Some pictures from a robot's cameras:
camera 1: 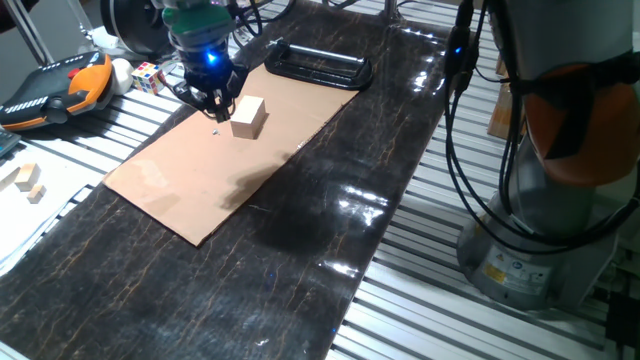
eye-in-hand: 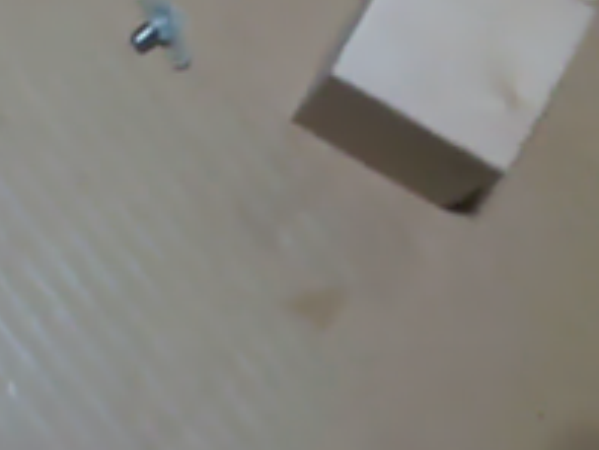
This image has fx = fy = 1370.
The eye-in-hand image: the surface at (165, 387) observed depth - 37.9 cm
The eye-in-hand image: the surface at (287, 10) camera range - 40.1 cm
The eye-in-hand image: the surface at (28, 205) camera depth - 37.9 cm
